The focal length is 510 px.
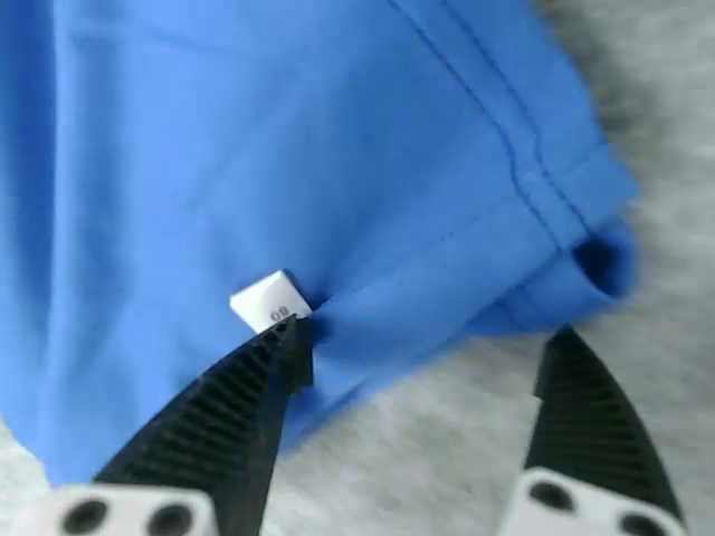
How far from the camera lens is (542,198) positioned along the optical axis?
0.111 m

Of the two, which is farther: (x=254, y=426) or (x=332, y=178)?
(x=332, y=178)

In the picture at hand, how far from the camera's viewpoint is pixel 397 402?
5.97 inches

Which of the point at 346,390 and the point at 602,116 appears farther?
the point at 346,390

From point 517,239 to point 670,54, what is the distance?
0.148 feet

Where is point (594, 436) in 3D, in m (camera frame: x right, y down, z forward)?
(0.041, 0.029, 0.086)

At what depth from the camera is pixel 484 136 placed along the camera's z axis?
4.49 inches

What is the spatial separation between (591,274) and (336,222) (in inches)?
2.43

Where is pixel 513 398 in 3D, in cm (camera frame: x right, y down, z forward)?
(4.4, 3.7, 13.8)

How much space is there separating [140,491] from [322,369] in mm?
72

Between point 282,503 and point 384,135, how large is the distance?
0.461 feet

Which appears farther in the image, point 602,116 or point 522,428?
point 522,428

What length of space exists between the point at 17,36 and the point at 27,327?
3.89 inches

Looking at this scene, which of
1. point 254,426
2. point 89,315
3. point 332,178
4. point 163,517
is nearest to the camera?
point 163,517

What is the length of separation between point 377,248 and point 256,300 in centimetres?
3.8

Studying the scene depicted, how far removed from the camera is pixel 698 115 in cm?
9.9

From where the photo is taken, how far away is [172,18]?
12.6 centimetres

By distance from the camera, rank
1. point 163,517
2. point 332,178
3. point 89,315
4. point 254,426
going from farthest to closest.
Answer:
point 89,315 → point 332,178 → point 254,426 → point 163,517

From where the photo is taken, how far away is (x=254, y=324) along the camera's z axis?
14.5 cm

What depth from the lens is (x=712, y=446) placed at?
0.411 ft

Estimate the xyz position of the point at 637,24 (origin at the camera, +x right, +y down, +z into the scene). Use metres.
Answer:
(0.054, -0.045, 0.096)

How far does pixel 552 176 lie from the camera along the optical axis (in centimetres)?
10.9

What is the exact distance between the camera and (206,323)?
15.4 centimetres
